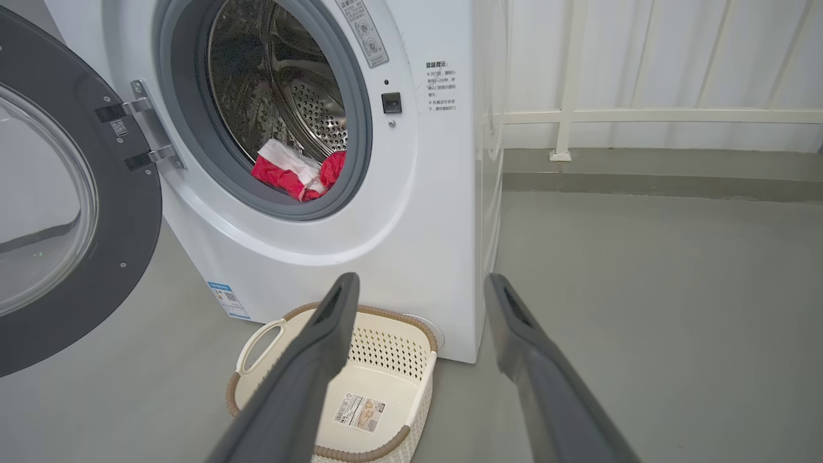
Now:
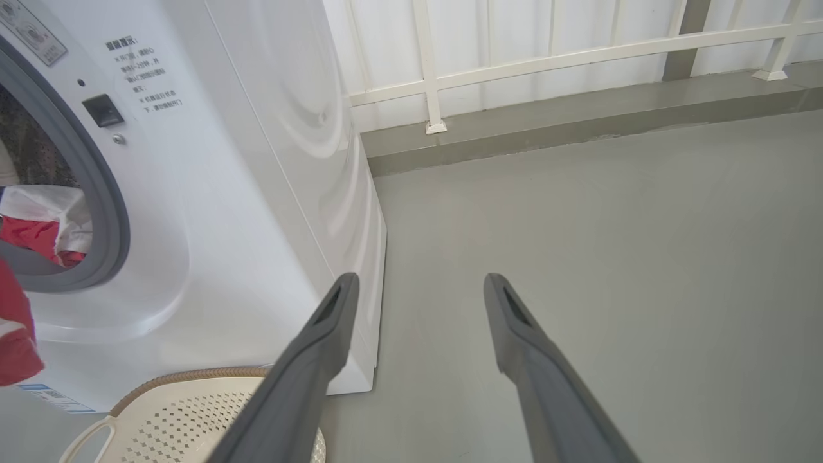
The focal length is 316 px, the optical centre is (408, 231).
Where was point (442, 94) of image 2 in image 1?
[574, 126]
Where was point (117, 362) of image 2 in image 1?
[297, 282]
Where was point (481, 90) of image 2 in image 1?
[612, 129]
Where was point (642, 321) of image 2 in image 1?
[751, 379]
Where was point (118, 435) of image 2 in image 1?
[284, 335]
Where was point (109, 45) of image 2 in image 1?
[428, 64]
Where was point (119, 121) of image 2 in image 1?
[399, 111]
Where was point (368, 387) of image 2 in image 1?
[473, 361]
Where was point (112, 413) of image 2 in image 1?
[285, 317]
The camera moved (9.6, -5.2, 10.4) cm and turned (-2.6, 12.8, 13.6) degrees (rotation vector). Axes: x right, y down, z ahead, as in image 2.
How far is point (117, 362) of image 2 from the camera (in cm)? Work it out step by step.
Same point in image 1: (297, 282)
Lens distortion: too large to triangulate
Depth ~ 41.5 cm
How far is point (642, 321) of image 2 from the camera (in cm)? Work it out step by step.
Same point in image 1: (751, 379)
Lens distortion: too large to triangulate
Depth ~ 48.2 cm
